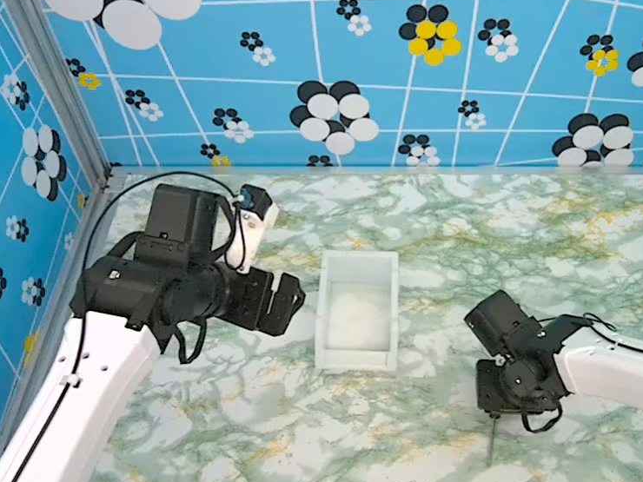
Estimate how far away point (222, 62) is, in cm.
108.6
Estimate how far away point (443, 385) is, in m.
0.95
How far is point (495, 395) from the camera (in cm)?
83.5
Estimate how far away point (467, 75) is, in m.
1.11
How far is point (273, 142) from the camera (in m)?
1.22
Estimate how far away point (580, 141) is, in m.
1.22
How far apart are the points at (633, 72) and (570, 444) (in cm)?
63.2
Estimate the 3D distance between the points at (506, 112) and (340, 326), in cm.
50.1
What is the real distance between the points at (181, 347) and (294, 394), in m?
0.36
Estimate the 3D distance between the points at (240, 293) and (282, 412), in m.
0.32
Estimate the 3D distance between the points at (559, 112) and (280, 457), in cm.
77.0
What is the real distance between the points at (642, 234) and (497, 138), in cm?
31.4
